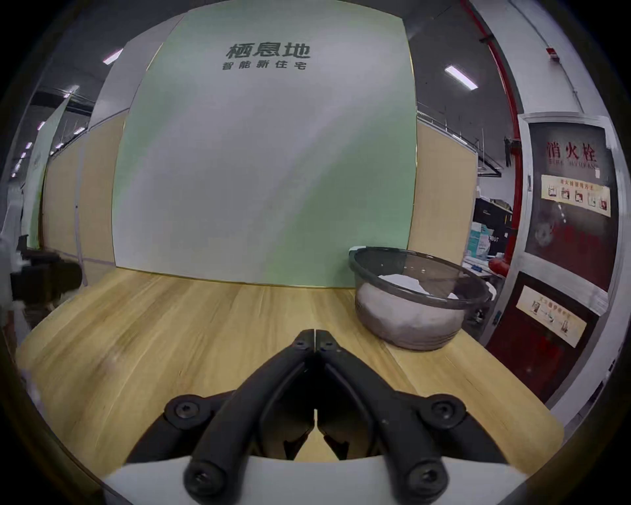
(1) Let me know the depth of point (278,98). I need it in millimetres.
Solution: 443 mm
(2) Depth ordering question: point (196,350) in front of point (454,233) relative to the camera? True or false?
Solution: True
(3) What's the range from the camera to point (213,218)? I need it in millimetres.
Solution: 505 mm
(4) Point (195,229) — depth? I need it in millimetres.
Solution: 503 mm
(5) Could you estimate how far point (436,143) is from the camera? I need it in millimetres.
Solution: 563 mm
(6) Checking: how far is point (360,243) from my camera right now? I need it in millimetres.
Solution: 582 mm
